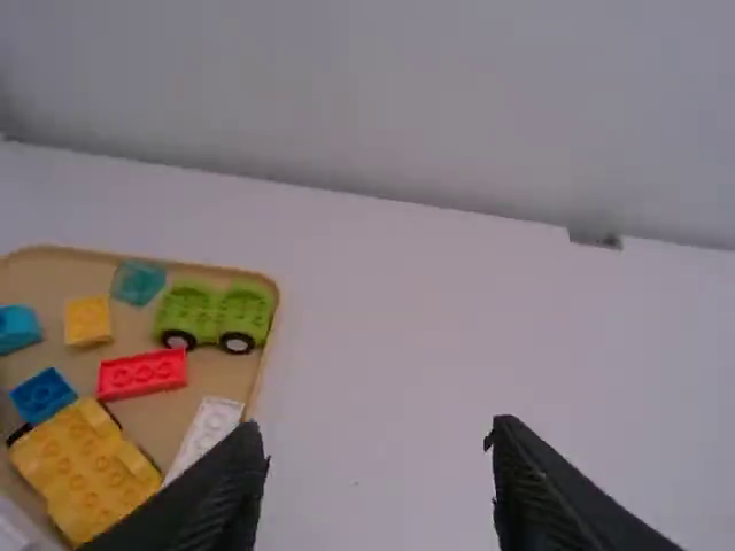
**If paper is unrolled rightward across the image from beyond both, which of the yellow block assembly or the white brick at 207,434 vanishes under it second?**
the white brick

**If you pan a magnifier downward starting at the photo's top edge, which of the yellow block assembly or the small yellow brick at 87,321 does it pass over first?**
the small yellow brick

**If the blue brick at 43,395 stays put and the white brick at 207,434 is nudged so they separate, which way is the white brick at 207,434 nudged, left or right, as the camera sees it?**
right

